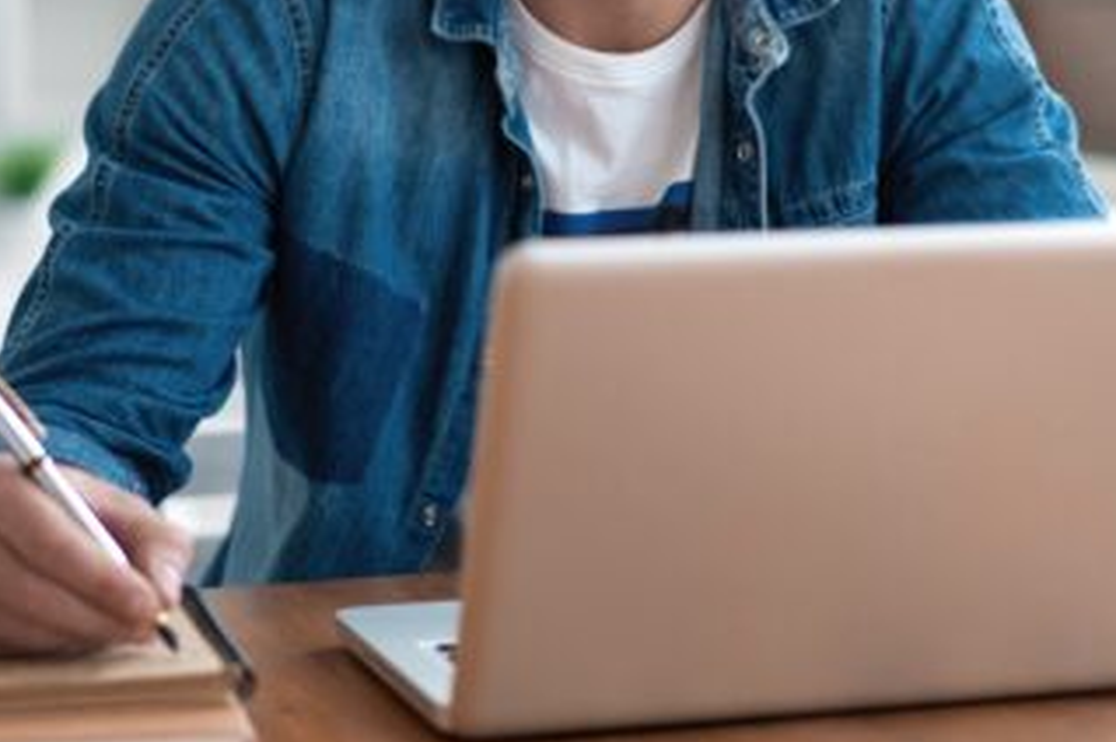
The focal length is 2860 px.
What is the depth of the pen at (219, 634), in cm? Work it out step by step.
Opposite edges: (184, 586), (253, 691)
Actual span across the view ≈ 5.2 cm
Apparent span = √((253 - 184)² + (691 - 586)²) = 126 px
Distance = focal length × actual span / apparent span = 2860 × 5.2 / 126 = 118.0 cm
